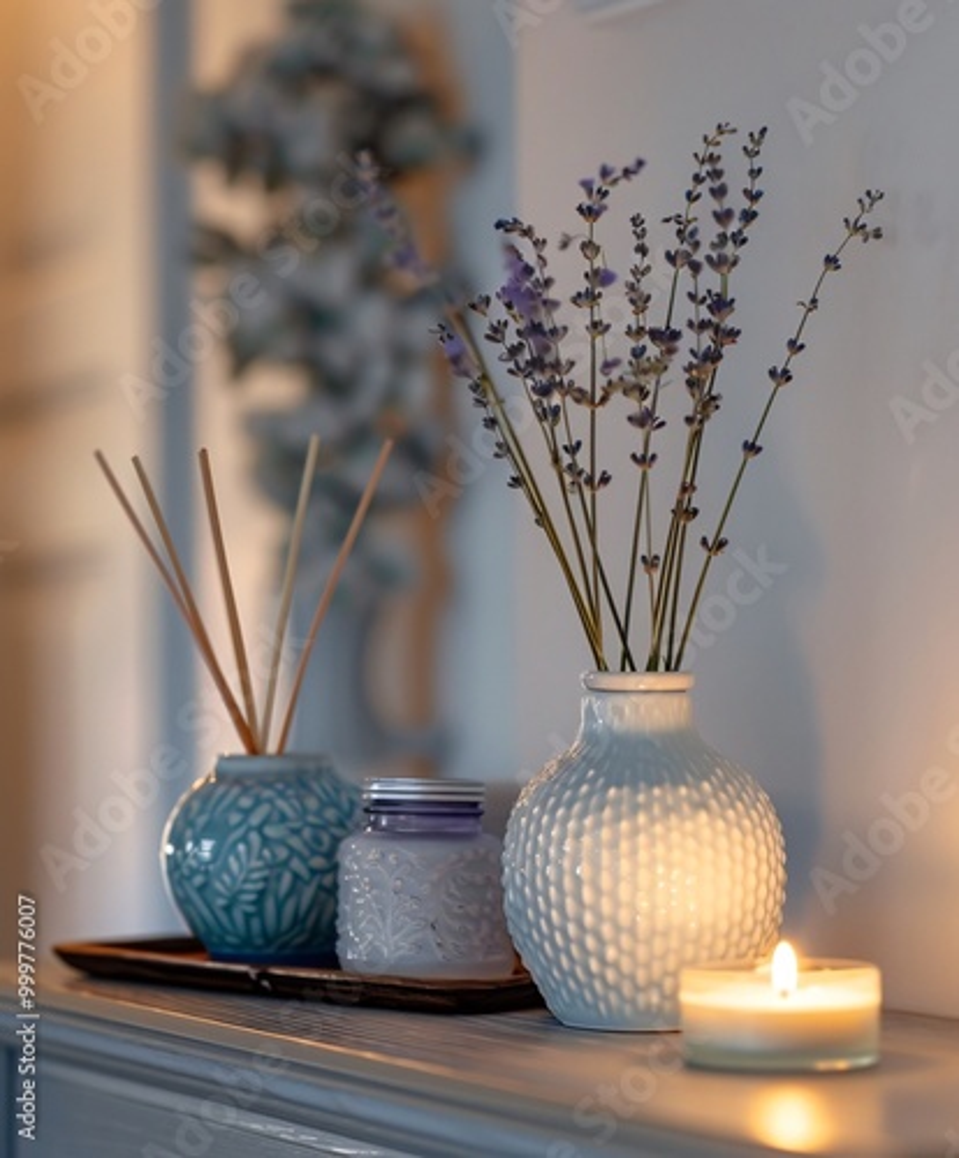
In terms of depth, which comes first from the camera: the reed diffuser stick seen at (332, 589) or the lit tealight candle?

The lit tealight candle

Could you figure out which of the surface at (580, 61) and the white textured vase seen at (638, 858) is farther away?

The surface at (580, 61)

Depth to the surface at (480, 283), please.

5.0ft

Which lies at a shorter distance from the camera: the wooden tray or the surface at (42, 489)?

The wooden tray

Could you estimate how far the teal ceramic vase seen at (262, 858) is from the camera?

4.4ft

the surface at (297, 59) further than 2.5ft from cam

Yes

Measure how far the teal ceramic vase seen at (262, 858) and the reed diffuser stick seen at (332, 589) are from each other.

0.5ft

